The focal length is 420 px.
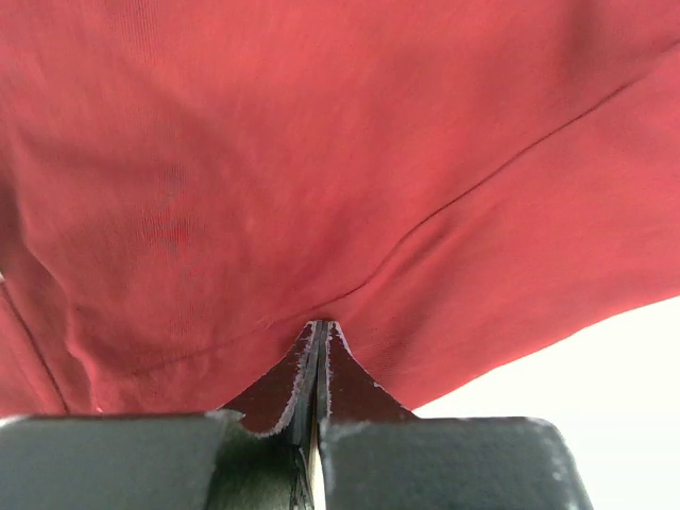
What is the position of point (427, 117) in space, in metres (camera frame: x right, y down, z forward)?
(0.026, -0.046, 0.135)

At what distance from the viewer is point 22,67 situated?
11.5cm

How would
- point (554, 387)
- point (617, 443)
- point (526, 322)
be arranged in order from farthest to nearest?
point (617, 443) → point (554, 387) → point (526, 322)

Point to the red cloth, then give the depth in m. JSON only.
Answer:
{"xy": [318, 159], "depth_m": 0.135}

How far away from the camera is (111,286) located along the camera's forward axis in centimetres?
13.7

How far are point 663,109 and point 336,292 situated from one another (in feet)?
0.434

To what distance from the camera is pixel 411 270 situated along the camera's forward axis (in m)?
0.152

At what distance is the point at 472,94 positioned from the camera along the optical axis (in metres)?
0.135

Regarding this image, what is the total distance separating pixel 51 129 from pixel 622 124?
0.186 m

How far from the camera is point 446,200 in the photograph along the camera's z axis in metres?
0.147

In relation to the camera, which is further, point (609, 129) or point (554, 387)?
point (554, 387)

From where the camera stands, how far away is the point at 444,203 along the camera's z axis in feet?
0.483

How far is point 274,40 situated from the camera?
0.402ft

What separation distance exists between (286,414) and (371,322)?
87 mm

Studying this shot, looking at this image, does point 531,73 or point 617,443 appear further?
point 617,443

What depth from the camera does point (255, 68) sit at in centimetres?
12.4

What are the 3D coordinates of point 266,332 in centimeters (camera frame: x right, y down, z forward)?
(-3.0, 2.7, 15.3)
